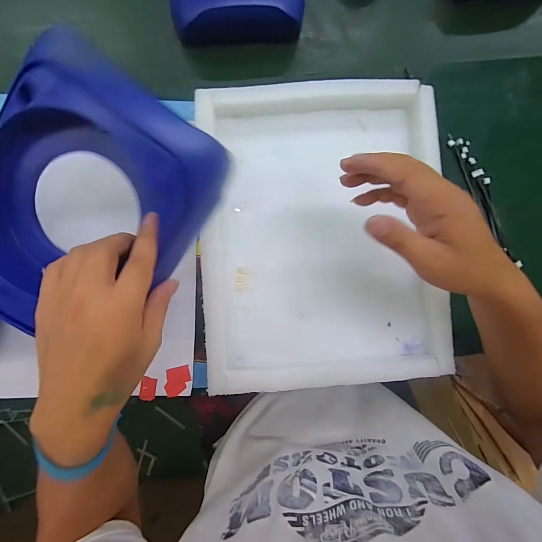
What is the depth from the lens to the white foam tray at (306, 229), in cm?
36.6
